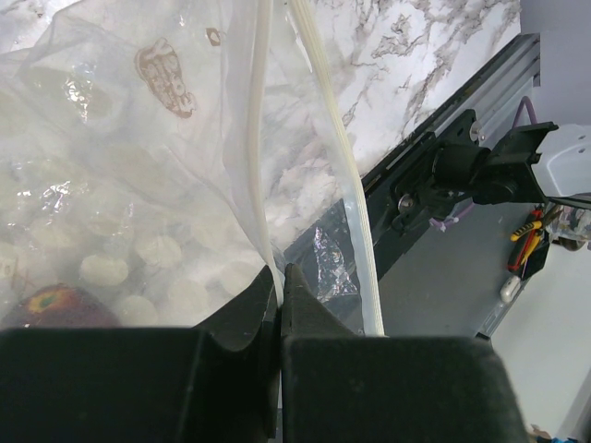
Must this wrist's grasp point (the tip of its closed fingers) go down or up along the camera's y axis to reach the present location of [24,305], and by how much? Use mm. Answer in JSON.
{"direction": "down", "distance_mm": 35}

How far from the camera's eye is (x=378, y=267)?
0.486m

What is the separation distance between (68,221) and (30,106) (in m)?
0.075

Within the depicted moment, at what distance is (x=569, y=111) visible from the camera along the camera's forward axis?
628mm

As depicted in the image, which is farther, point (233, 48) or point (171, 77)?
point (233, 48)

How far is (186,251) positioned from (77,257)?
0.082m

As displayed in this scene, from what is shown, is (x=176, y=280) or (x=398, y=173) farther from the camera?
(x=398, y=173)

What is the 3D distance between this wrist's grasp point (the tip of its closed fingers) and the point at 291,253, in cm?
23.6

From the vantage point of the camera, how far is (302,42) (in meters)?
0.326

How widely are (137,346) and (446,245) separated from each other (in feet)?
2.019

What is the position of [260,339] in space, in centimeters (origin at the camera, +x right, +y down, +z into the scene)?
(-0.8, 2.3, 7.4)

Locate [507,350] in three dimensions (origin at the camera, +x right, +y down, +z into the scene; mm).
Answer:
(1360, 808, 2325)

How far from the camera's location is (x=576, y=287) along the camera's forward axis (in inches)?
96.04

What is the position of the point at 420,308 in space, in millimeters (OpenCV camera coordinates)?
(202, 137, 595)

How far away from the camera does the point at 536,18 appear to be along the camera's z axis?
574 millimetres

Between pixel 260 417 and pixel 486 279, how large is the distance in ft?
2.541

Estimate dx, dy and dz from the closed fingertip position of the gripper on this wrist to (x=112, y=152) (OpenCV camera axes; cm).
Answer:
(-12.4, -7.0, 10.4)

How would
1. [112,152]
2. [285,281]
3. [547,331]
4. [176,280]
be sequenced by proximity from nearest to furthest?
[285,281], [112,152], [176,280], [547,331]

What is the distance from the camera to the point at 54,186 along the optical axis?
0.237m

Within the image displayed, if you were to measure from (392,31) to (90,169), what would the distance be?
1.100 ft

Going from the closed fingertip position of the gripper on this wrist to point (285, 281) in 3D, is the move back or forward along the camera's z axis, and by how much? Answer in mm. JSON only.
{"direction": "back", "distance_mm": 31}

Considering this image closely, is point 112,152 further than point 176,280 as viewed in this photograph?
No

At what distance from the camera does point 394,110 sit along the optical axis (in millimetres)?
429

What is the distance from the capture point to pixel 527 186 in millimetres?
393

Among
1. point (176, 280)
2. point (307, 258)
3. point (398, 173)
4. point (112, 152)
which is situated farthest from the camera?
point (398, 173)

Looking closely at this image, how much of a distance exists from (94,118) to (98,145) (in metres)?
0.018

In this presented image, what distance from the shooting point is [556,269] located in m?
2.611
